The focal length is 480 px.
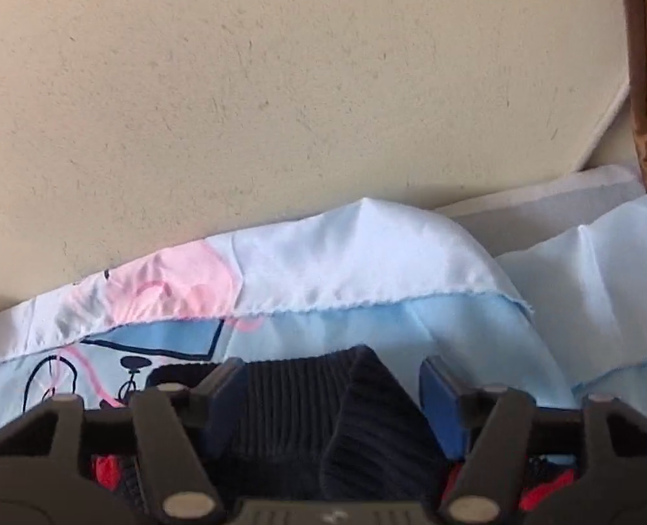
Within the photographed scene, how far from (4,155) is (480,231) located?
27.7 cm

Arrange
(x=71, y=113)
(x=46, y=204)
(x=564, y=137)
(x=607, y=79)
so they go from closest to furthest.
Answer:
(x=607, y=79) < (x=564, y=137) < (x=71, y=113) < (x=46, y=204)

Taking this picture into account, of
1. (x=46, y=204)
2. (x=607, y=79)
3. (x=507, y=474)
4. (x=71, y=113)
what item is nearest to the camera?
(x=507, y=474)

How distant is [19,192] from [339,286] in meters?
0.22

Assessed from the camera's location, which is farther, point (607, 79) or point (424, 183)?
point (424, 183)

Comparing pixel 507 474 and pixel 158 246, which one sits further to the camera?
pixel 158 246

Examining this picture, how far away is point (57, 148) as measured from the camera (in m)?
0.24

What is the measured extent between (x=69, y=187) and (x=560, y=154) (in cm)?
27.3

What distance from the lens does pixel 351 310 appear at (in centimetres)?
21.6

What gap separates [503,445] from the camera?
0.233ft

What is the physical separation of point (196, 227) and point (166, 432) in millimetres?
215

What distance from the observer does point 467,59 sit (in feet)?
0.57

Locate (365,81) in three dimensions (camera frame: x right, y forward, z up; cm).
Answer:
(1.7, 18.9, 7.5)

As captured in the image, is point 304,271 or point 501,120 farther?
point 304,271

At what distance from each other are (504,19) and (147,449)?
17.7cm

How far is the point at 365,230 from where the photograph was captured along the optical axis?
223 mm

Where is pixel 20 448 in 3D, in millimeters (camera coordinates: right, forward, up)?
(-54, 69, -33)

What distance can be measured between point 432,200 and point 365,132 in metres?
0.05

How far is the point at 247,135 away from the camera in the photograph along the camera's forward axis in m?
0.22

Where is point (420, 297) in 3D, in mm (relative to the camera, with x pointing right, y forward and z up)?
(39, 192, -14)

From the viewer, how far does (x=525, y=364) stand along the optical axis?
0.15 m

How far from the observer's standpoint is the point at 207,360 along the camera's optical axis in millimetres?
245

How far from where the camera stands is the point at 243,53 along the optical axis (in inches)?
7.23
